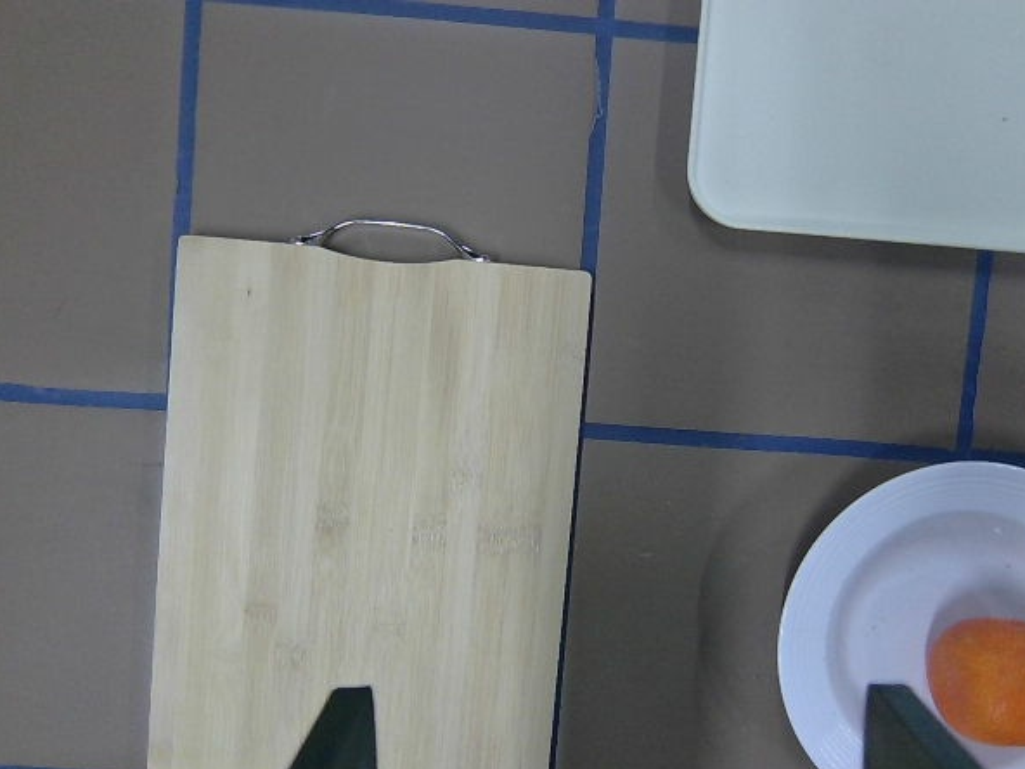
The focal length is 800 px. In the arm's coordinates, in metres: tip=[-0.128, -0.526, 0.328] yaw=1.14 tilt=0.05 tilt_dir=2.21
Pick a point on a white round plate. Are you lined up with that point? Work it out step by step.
White round plate: at (954, 541)
Spot straight below the gripper: (558, 482)
Error right in the image ≈ 0.240 m
Error up in the image ≈ -0.039 m
Image right, in the arm's axes = (cos(yaw), sin(yaw)) = (cos(1.14), sin(1.14)) = (0.418, 0.909)
Image up, in the arm's axes = (-sin(yaw), cos(yaw)) = (-0.909, 0.418)
Move = error right × image right + error up × image up = 0.240 × (0.418, 0.909) + (-0.039) × (-0.909, 0.418) = (0.136, 0.202) m
New position = tip + move = (-0.128, -0.526) + (0.136, 0.202) = (0.008, -0.324) m
Distance to move = √(0.136² + 0.202²) = 0.244 m
Lined up (within 0.02 m)? 0.244 ≥ 0.02, so no
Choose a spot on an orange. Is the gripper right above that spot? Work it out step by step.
Orange: at (1005, 684)
Spot straight below the gripper: (558, 482)
Error right in the image ≈ 0.242 m
Error up in the image ≈ -0.107 m
Image right, in the arm's axes = (cos(yaw), sin(yaw)) = (cos(1.14), sin(1.14)) = (0.418, 0.909)
Image up, in the arm's axes = (-sin(yaw), cos(yaw)) = (-0.909, 0.418)
Move = error right × image right + error up × image up = 0.242 × (0.418, 0.909) + (-0.107) × (-0.909, 0.418) = (0.198, 0.175) m
New position = tip + move = (-0.128, -0.526) + (0.198, 0.175) = (0.070, -0.351) m
Distance to move = √(0.198² + 0.175²) = 0.264 m
Lined up (within 0.02 m)? 0.264 ≥ 0.02, so no
